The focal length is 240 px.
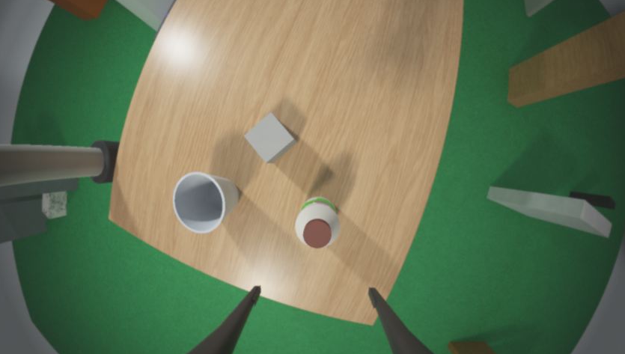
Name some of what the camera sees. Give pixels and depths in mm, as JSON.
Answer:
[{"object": "bottle", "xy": [317, 223], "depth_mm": 243}, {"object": "cup", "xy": [203, 200], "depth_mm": 340}, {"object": "block", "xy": [270, 138], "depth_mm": 302}]

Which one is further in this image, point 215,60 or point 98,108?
point 98,108

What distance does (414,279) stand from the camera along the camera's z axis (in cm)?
126.1

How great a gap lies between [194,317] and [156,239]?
4.614 feet

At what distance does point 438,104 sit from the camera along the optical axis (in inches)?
13.27

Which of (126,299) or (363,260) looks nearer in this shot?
(363,260)

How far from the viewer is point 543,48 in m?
1.13

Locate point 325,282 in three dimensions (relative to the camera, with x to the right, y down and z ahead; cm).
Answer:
(2.1, 16.9, 35.7)

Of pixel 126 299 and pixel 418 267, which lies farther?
pixel 126 299

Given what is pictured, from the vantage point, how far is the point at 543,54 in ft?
2.65

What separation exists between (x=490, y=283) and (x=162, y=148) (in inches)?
76.50

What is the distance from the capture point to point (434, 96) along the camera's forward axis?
0.34m

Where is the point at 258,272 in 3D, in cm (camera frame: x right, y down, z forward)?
(-8.8, 15.6, 36.0)

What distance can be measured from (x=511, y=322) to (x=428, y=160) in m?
2.19

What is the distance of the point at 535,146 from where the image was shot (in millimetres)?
1186

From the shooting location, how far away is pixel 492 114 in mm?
1194

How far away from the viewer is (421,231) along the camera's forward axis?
4.090 feet

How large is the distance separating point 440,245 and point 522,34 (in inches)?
71.82
